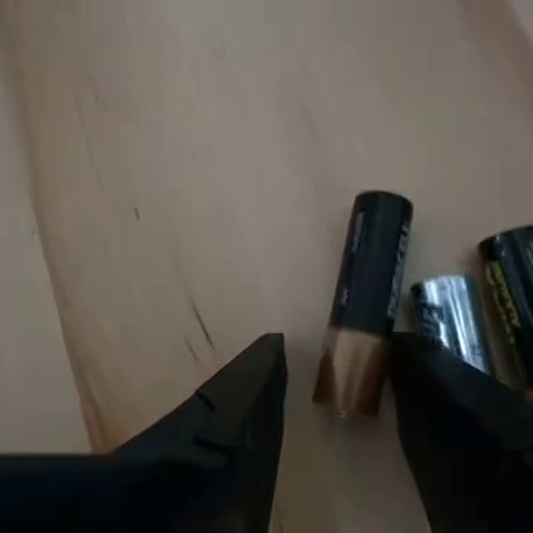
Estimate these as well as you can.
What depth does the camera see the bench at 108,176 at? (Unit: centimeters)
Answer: Approx. 11.9 centimeters
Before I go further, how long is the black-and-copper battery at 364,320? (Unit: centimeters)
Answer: Approx. 4.8 centimeters
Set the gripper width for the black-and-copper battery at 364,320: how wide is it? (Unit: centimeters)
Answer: Approx. 1.4 centimeters
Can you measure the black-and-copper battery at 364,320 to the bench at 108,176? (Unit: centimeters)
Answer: Approx. 7.2 centimeters
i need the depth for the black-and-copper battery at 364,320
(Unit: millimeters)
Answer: Approx. 98 millimeters
